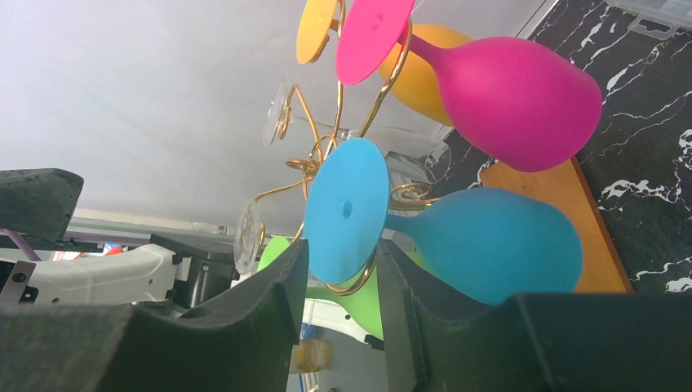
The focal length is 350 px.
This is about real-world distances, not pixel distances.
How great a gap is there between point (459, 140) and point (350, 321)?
0.339m

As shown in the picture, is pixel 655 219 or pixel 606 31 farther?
pixel 606 31

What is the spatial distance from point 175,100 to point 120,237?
11.55 inches

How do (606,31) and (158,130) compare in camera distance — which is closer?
(606,31)

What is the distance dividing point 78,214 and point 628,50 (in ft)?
2.787

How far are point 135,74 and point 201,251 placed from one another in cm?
26.3

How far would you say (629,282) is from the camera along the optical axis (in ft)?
1.140

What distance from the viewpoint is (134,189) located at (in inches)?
24.67

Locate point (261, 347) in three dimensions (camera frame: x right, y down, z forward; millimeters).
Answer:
(-17, 29, 70)

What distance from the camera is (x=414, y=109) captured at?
336 mm

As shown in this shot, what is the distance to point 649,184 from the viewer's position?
0.352 metres

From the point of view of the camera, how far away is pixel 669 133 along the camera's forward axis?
345 millimetres

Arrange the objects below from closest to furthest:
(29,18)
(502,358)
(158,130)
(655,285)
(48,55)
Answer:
(502,358) < (655,285) < (29,18) < (48,55) < (158,130)

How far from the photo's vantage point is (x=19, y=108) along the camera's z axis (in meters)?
0.481

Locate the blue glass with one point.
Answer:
[481,245]

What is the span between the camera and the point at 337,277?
0.554 ft

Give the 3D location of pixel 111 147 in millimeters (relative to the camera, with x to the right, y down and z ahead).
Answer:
(-373, -83, 556)

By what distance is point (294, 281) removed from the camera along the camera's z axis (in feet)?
0.371
